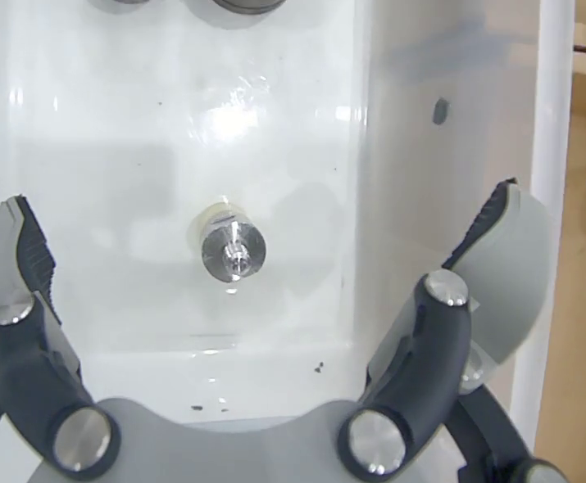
Point <492, 324> has a depth from the camera of 9.3 cm.
Depth comparison of point <12, 334> and point <493, 83>: the farther is point <493, 83>.
The depth offset of point <346, 235> relative to point <47, 195> is 4.2 cm.
The distance from the camera to point <193, 9> is 16.4 cm.
The segment joining point <12, 334> and point <47, 195> has a length of 11.8 cm.
